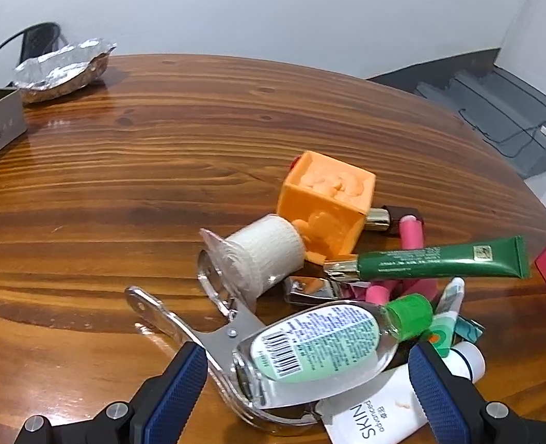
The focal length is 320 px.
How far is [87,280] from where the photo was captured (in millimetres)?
177

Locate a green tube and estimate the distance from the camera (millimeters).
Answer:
(436, 261), 158 millimeters

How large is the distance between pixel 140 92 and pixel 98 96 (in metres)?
0.063

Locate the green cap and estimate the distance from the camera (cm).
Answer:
(411, 316), 14.5 cm

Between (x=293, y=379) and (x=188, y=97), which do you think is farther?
(x=188, y=97)

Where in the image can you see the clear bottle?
(317,352)

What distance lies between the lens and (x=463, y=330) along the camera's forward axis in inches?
7.20

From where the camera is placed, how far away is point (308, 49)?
5.312ft

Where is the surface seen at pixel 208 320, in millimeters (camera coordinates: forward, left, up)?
(172, 37, -55)

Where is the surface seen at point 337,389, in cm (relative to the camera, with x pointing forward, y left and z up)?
(12.0, -2.7, -7.1)

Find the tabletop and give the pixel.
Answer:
(70, 218)

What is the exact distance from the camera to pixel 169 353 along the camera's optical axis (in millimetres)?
153

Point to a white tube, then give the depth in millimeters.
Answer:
(369, 419), 132 millimeters

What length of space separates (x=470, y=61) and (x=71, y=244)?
2.225 m

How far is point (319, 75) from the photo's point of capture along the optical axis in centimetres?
60.0

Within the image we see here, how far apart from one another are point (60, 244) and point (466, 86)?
2.060 metres

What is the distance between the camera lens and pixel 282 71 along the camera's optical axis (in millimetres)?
568

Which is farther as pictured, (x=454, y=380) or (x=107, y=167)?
(x=107, y=167)

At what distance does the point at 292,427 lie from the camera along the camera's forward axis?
0.132 m

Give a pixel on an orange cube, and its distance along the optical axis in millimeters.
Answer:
[328, 206], 191 millimeters

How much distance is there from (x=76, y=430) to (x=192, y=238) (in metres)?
0.162

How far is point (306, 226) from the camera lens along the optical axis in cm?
20.3

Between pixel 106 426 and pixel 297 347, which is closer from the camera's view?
pixel 106 426
